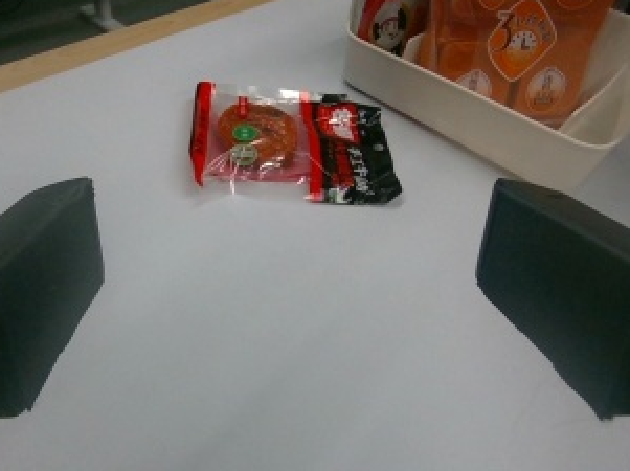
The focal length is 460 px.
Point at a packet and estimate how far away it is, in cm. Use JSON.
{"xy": [273, 135], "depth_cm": 33.3}
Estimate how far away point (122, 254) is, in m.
0.273
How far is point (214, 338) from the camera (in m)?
0.243
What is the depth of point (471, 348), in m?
0.253
